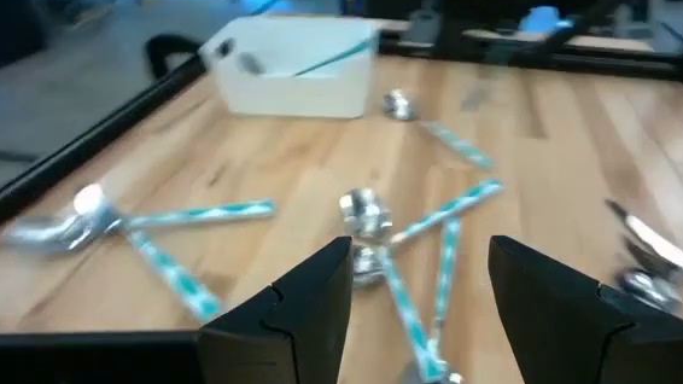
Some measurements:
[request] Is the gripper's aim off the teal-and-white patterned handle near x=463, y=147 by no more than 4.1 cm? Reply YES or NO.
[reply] NO
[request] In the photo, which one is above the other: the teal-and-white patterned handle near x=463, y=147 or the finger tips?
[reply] the teal-and-white patterned handle near x=463, y=147
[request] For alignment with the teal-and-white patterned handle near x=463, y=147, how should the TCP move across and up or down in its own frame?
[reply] right 7.6 cm and down 5.6 cm
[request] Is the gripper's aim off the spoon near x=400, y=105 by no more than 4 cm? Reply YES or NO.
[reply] YES
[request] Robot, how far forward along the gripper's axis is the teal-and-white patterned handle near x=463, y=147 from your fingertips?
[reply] about 33.7 cm
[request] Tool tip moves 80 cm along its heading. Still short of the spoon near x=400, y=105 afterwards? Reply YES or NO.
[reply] NO
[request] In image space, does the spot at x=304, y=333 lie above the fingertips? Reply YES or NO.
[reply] NO
